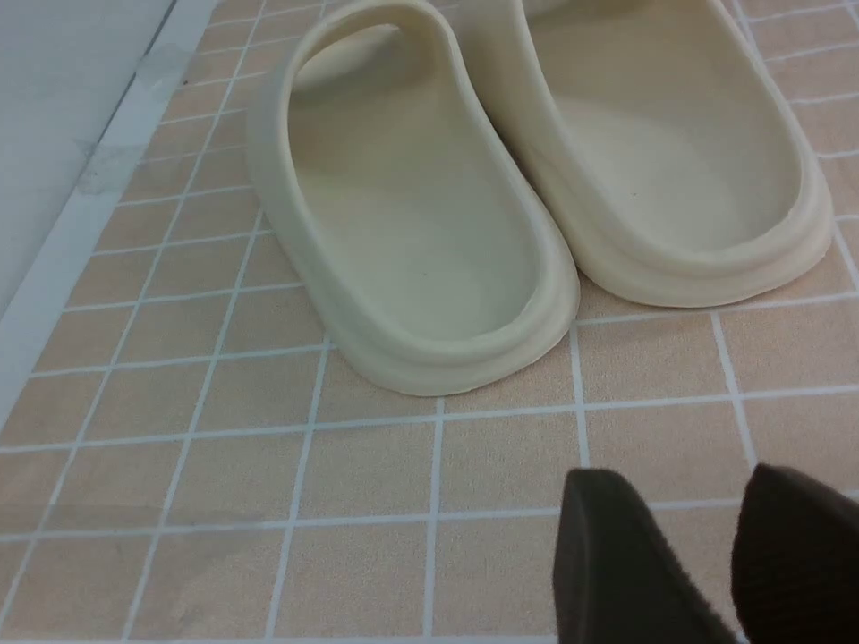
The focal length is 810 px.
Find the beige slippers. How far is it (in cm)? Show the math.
Position in the image: (550, 179)
Edge pixels: (278, 239), (768, 77)
Size in pixels = √((768 - 278)² + (239 - 77)²) = 516 px
Actual size ≈ 19.1 cm
Distance from the camera = focal length × actual size / size in pixels = 810 × 19.1 / 516 = 30.0 cm
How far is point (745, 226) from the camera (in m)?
0.28
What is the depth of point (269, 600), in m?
0.24
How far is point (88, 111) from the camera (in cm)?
51.2
